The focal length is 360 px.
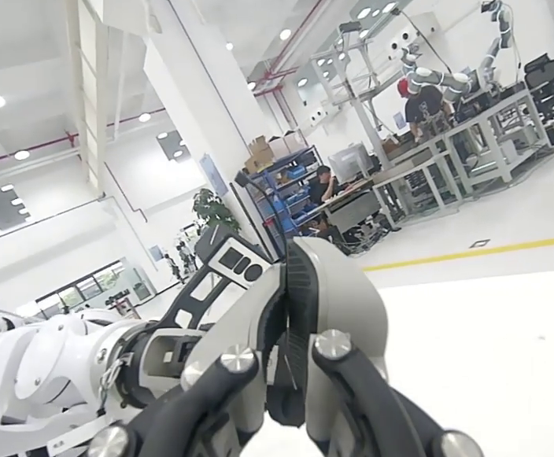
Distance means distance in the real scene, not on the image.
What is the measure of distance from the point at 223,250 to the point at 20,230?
8.20 metres

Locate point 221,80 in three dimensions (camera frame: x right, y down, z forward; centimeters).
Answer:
(-79.9, -211.7, 533.7)

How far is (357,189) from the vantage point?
14.143 feet

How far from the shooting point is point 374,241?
13.927ft

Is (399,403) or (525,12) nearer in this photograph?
(399,403)

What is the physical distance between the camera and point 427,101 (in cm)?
384.9

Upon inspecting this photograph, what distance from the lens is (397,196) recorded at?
14.338 ft

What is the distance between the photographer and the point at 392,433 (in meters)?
0.07

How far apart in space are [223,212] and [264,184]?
87.1cm

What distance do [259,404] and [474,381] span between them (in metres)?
0.41

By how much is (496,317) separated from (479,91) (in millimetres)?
3963

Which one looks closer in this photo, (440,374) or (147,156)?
(440,374)

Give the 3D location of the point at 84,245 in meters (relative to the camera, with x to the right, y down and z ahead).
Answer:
(-3.962, 0.397, 7.297)

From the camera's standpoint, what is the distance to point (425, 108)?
390.2 centimetres

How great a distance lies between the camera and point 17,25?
17.588 ft

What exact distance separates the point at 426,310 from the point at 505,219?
9.034 ft

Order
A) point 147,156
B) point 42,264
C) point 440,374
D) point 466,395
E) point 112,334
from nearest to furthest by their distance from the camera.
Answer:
1. point 112,334
2. point 466,395
3. point 440,374
4. point 42,264
5. point 147,156

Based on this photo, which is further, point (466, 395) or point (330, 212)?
point (330, 212)

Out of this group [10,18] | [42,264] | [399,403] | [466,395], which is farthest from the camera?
[42,264]

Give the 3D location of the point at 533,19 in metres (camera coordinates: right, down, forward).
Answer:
(3.760, -3.026, 5.379)

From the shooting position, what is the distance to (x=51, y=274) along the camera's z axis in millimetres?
6869

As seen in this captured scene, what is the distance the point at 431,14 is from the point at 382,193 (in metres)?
3.92

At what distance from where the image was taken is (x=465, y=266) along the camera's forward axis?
7.825ft
